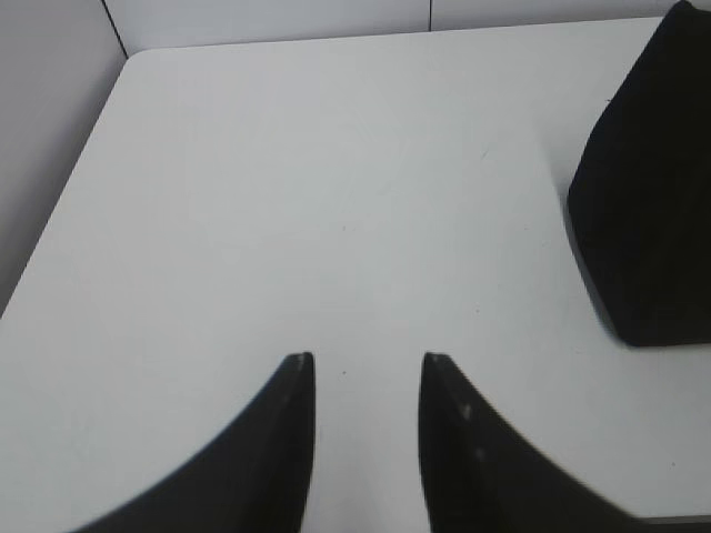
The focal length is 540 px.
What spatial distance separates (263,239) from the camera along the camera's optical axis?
0.473 metres

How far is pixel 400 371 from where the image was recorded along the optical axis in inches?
14.91

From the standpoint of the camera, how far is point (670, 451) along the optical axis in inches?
12.90

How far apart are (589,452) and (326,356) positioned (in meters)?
0.178

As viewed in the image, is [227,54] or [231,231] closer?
[231,231]

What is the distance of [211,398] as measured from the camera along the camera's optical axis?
1.222ft

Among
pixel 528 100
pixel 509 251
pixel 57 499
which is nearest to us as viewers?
pixel 57 499

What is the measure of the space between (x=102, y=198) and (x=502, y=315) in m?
0.380

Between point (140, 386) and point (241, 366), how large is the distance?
0.070 metres

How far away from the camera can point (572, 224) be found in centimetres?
45.8

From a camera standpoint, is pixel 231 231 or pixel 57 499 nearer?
pixel 57 499

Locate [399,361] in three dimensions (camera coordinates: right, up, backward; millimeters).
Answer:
(31, -79, -383)

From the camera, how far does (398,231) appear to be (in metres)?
0.471

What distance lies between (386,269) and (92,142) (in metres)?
0.360

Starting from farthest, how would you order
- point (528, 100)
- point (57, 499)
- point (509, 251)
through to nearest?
point (528, 100)
point (509, 251)
point (57, 499)

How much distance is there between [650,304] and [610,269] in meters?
0.042

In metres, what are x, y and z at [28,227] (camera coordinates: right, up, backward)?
(-0.310, 0.020, -0.523)

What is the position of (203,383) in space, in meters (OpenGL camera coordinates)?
(-0.105, -0.094, -0.380)

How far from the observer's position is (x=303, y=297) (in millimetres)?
428

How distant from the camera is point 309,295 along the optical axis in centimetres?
42.8

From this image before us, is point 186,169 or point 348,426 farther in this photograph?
point 186,169

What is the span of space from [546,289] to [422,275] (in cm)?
9.3

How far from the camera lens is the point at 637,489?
31.5 centimetres
